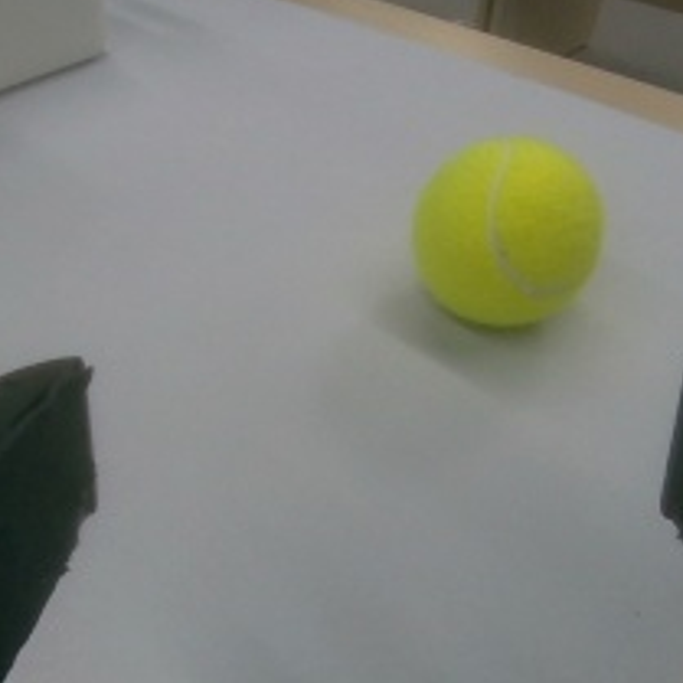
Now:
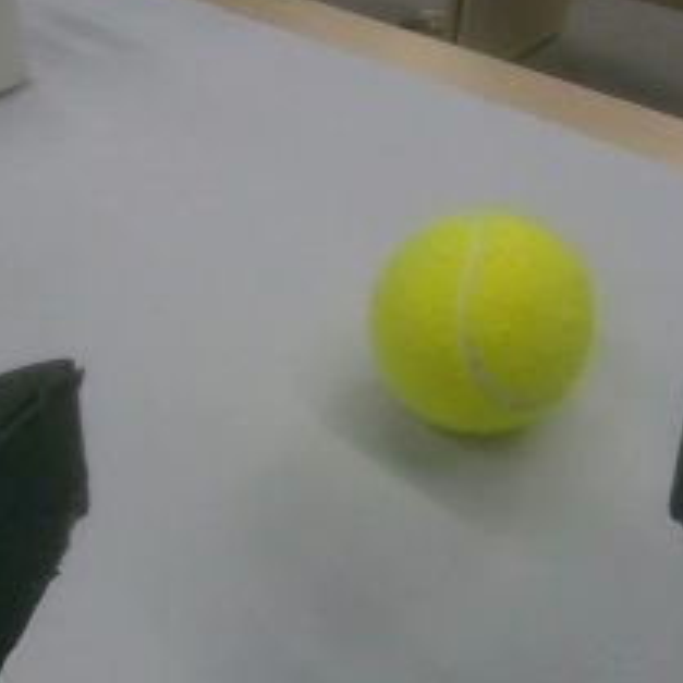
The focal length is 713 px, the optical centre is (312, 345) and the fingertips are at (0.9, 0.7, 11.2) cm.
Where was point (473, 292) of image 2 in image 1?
[502, 195]
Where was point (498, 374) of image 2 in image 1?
[521, 263]
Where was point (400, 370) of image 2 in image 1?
[437, 267]
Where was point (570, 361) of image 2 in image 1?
[582, 256]
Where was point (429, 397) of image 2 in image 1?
[462, 290]
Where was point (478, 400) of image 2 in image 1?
[505, 287]
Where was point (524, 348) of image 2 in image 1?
[543, 241]
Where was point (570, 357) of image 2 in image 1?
[582, 253]
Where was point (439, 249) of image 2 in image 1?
[474, 164]
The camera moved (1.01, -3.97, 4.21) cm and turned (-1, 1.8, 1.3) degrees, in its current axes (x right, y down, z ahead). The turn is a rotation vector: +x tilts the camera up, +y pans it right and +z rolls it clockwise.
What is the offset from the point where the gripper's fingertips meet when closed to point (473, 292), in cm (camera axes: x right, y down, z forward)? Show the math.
In image 1: (502, 195)
Lens distortion: small
Without the rotation = (502, 195) rotated by (1, -1.8, -1.3) degrees = (475, 179)
Disparity in y = 179 - 292 = -113 px
Pixels from centre = 179 - 345 = -166 px
Depth = (focal length × move down - pixels from centre × move ahead) / disparity = (713 × (-3.97) - (-166) × 4.21) / (-113) = (-2830.61 - (-698.86)) / (-113) = -2131.75 / (-113) = 18.9 cm
Right of the camera = (x - centre x) × depth / focal length = (473 - 312) × 18.9 / 713 = 4.3 cm
Down from the camera = (y - centre y) × depth / focal length = (292 - 345) × 18.9 / 713 = -1.4 cm
Offset = (right, down, depth) - fingertips = (4.3, -1.4, 18.9) - (0.9, 0.7, 11.2) = (3.4, -2.1, 7.7) cm
Is that point where the fingertips would close? no
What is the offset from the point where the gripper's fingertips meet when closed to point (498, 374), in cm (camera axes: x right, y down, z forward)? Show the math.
In image 1: (521, 263)
Lens distortion: small
Without the rotation = (521, 263) rotated by (1, -1.8, -1.3) degrees = (495, 247)
Disparity in y = 247 - 374 = -127 px
Pixels from centre = 247 - 345 = -98 px
Depth = (focal length × move down - pixels from centre × move ahead) / disparity = (713 × (-3.97) - (-98) × 4.21) / (-127) = (-2830.61 - (-412.58)) / (-127) = -2418.03 / (-127) = 19.0 cm
Right of the camera = (x - centre x) × depth / focal length = (498 - 312) × 19.0 / 713 = 5.0 cm
Down from the camera = (y - centre y) × depth / focal length = (374 - 345) × 19.0 / 713 = 0.8 cm
Offset = (right, down, depth) - fingertips = (5.0, 0.8, 19.0) - (0.9, 0.7, 11.2) = (4.1, 0.1, 7.8) cm
Is that point where the fingertips would close? no
